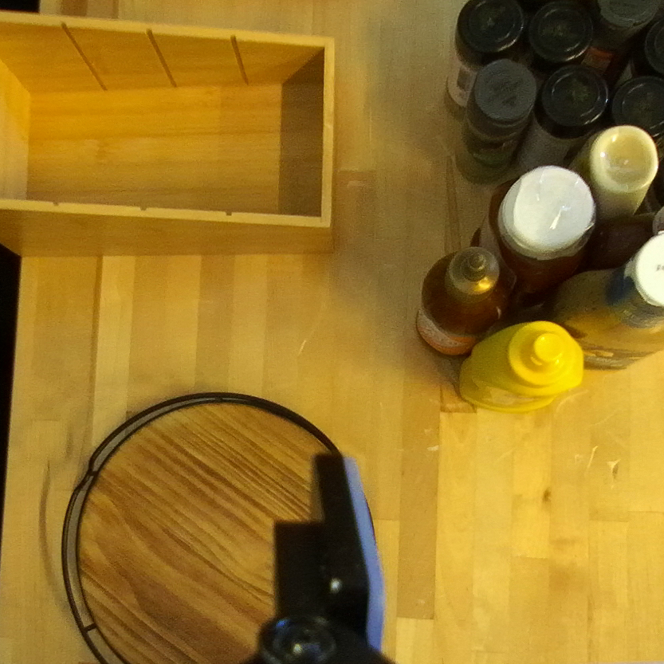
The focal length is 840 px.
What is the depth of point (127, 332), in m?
0.699
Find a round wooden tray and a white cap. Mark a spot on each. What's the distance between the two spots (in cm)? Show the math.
Round wooden tray: at (198, 476), depth ~ 65.4 cm
White cap: at (544, 218), depth ~ 51.1 cm
Gap across the image ~ 27.5 cm
Depth gap = 65.4 - 51.1 = 14.3 cm
Total distance = sqrt(gap across the image**2 + depth gap**2) = sqrt(27.5**2 + 14.3**2) = 31.0 cm
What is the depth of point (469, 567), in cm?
64.3
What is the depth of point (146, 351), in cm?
69.5
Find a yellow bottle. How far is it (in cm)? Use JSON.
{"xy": [523, 365], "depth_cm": 51.7}
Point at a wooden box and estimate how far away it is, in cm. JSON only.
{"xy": [140, 138], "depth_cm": 70.1}
